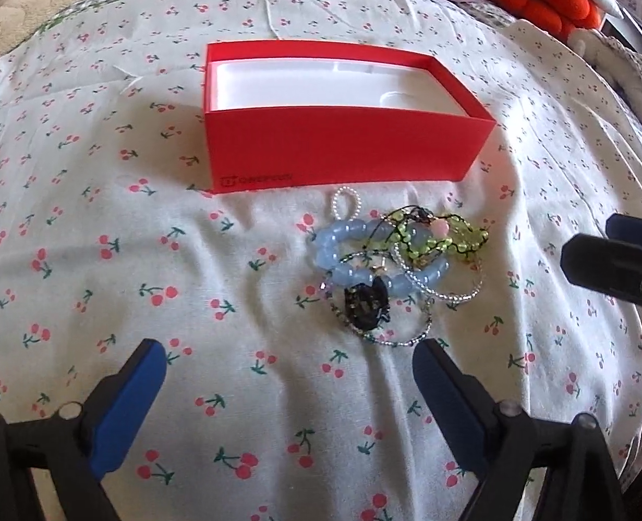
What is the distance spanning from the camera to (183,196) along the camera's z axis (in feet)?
0.543

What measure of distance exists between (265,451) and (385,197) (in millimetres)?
157

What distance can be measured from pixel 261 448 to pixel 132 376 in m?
0.068

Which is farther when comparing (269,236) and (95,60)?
(95,60)

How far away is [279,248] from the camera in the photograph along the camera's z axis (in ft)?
0.547

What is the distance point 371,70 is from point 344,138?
91 millimetres

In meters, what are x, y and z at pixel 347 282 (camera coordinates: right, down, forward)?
(0.014, 0.011, 0.166)

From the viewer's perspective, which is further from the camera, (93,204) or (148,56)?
(148,56)

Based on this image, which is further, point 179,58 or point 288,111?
point 179,58

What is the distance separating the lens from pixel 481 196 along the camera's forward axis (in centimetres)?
21.3

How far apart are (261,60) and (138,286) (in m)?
0.168

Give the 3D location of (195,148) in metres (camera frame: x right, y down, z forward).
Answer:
(-0.081, -0.074, 0.190)

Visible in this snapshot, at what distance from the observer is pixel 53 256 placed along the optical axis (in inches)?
5.04

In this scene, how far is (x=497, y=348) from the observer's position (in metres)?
0.152

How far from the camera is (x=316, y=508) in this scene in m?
0.106

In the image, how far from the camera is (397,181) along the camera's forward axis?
0.206 metres

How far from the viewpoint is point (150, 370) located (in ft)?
0.290

